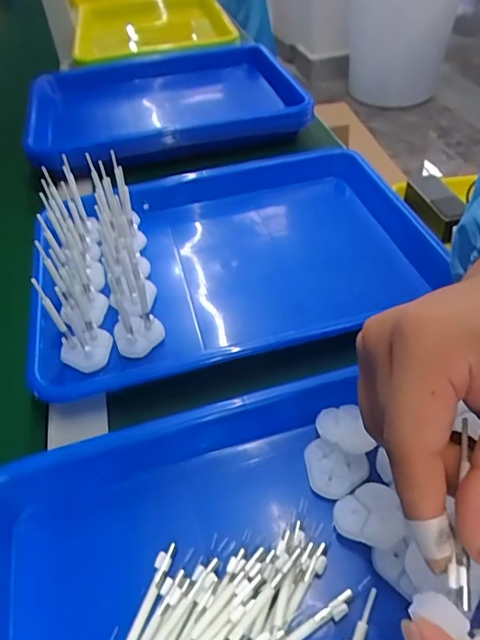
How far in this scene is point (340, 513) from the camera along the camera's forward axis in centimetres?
26.8

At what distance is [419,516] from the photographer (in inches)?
7.16

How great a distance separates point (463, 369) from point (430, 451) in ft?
0.11

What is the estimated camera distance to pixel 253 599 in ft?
0.80

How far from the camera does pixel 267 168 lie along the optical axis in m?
0.52

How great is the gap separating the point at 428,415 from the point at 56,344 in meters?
0.29

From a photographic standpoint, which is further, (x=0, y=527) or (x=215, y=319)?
(x=215, y=319)

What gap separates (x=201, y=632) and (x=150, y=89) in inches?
26.35

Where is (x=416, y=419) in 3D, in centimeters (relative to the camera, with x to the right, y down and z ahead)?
(6.4, 3.6, 17.8)

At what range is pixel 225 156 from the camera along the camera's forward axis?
1.928 ft

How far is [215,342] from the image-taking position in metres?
0.39

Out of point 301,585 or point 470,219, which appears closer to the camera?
point 301,585

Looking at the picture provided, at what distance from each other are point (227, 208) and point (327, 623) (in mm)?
389

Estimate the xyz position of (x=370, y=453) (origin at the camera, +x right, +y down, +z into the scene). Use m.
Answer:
(0.078, 0.079, 0.292)

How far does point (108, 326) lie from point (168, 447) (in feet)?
0.41

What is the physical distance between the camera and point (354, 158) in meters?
0.53

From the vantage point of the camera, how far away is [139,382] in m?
0.33

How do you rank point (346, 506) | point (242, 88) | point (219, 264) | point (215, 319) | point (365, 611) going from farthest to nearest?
1. point (242, 88)
2. point (219, 264)
3. point (215, 319)
4. point (346, 506)
5. point (365, 611)

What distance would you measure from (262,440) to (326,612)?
0.10 m

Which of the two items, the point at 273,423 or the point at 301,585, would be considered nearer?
the point at 301,585

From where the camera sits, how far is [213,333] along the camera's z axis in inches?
15.39

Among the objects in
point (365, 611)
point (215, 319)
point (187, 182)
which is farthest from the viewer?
point (187, 182)

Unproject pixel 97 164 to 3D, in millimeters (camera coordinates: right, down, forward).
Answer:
(-121, -132, 418)
